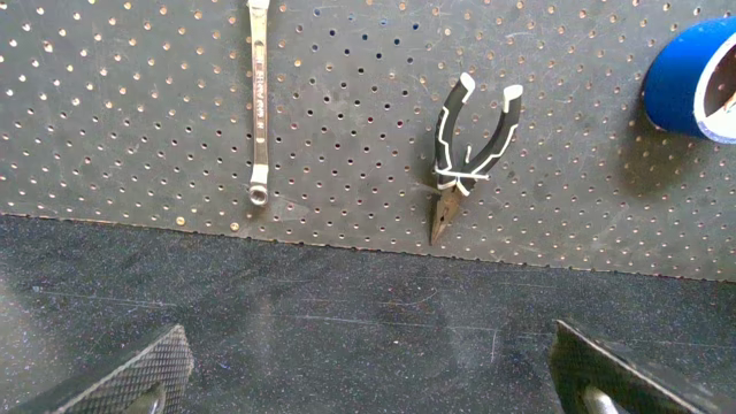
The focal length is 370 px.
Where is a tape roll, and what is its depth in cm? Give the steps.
Pixel: (696, 81)
Edge pixels: (688, 28), (688, 135)
Size in the image = 135 - 28 = 107 px
True size ≈ 8.4 cm
Depth = focal length · true size / size in the image = 370 · 8.4 / 107 = 29.0 cm
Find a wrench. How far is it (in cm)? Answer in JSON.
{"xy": [259, 104], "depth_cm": 30.7}
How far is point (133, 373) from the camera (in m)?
0.08
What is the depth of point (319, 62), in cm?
30.2
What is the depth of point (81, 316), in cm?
26.8
